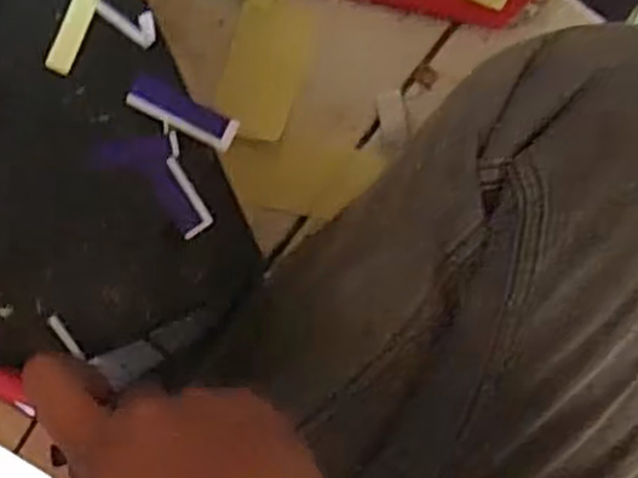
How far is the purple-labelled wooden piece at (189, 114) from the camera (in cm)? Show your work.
Edge pixels: (130, 86), (235, 138)
Real size ≈ 5.0 cm
Apparent size = √((235 - 130)² + (138 - 86)²) = 117 px
Focal length ≈ 850 px
Depth = focal length × real size / apparent size = 850 × 5.0 / 117 = 36.3 cm
